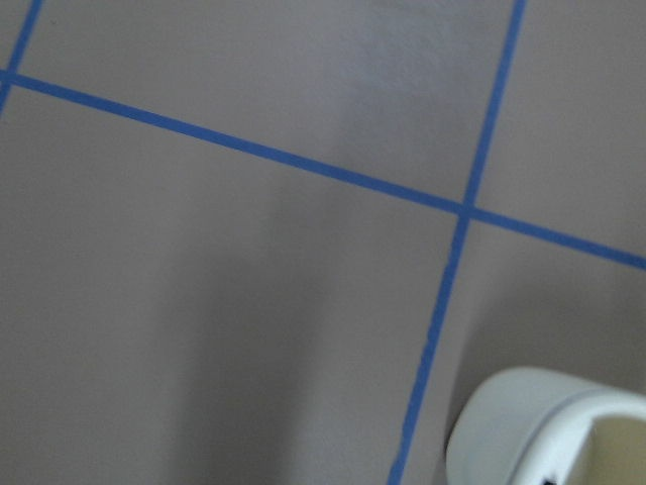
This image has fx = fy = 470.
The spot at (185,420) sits 37cm from the camera.
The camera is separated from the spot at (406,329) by 37cm.
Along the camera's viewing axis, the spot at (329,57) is 39cm out.
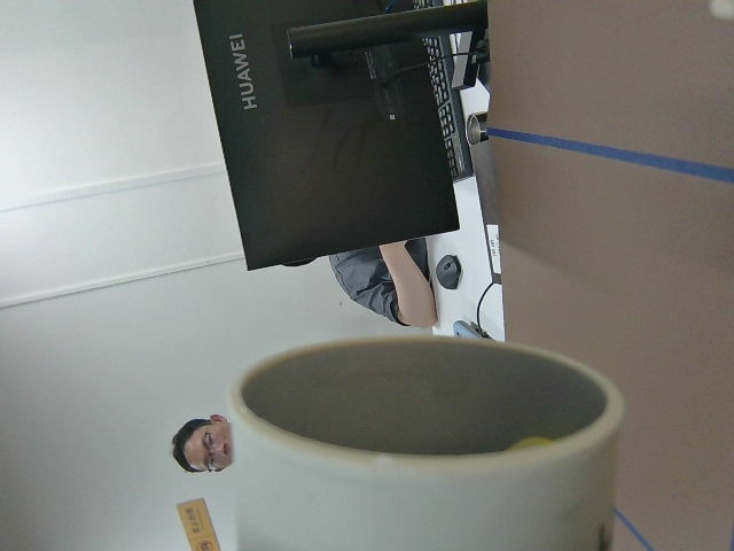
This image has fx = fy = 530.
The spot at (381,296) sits 160cm from the camera.
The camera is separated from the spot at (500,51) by 64cm.
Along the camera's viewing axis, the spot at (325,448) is 10cm out.
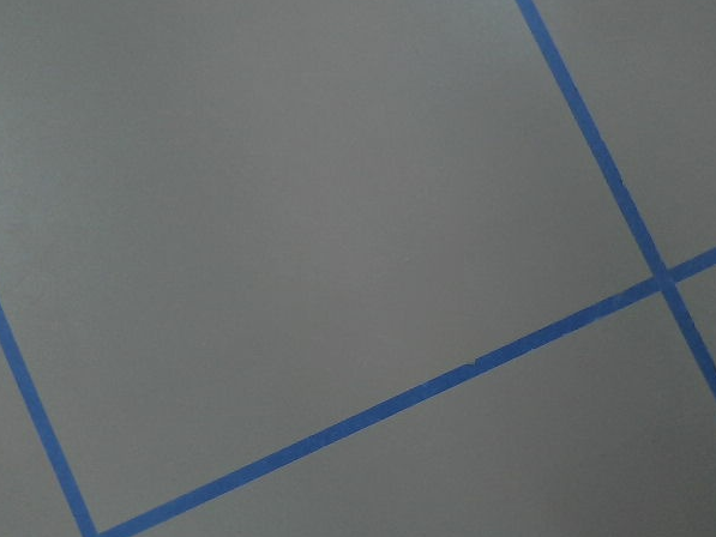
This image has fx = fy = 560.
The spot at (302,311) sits 36cm from the camera.
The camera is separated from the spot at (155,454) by 36cm.
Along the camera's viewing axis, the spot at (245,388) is 36cm out.
